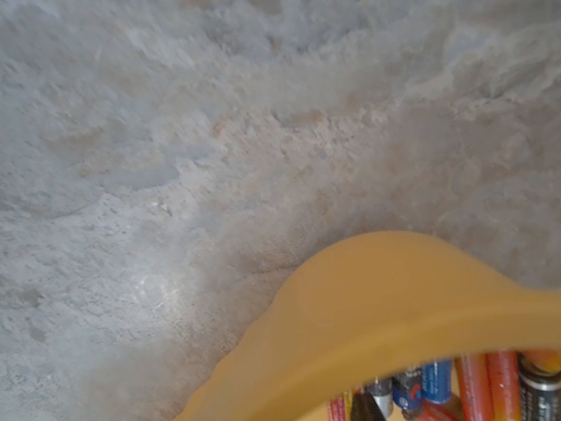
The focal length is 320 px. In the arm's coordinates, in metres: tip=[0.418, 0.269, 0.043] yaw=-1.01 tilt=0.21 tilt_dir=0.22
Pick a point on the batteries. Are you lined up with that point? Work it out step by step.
Batteries: pixel (501, 408)
Spot straight below the gripper: (316, 350)
Offset right in the image ≈ 0.064 m
Offset up in the image ≈ -0.013 m
Image right, in the arm's axes = (cos(yaw), sin(yaw)) = (cos(-1.01), sin(-1.01)) = (0.532, -0.847)
Image up, in the arm's axes = (-sin(yaw), cos(yaw)) = (0.847, 0.532)
Move = offset right × image right + offset up × image up = 0.064 × (0.532, -0.847) + (-0.013) × (0.847, 0.532) = (0.023, -0.061) m
Target = tip + move = (0.418, 0.269) + (0.023, -0.061) = (0.441, 0.208) m
Distance to move = √(0.023² + (-0.061)²) = 0.065 m
Lined up (within 0.02 m)? 0.065 ≥ 0.02, so no
